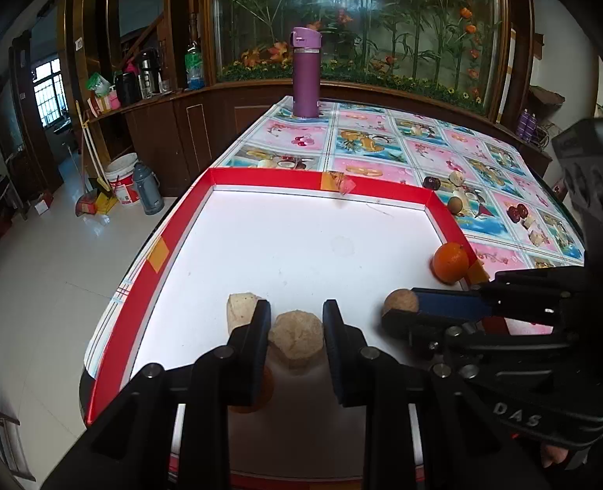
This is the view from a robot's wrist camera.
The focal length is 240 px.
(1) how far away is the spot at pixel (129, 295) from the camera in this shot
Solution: Looks like 12.6 cm.
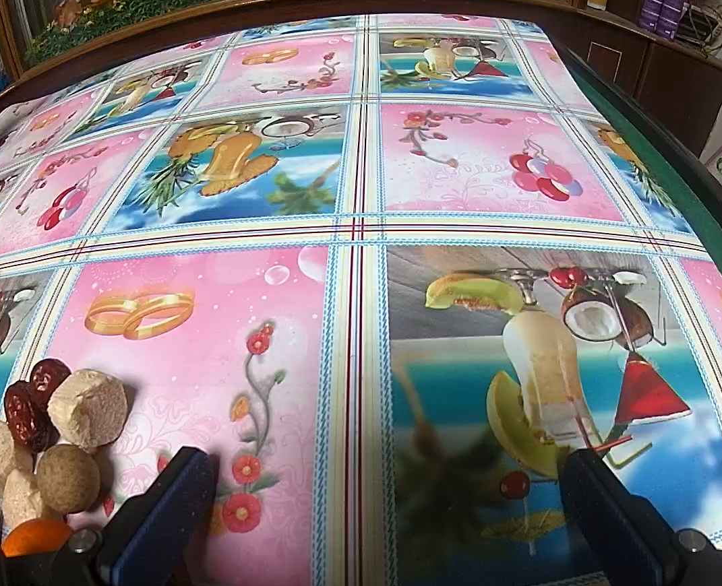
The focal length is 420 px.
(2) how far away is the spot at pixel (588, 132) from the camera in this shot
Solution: Looks like 24.4 cm.
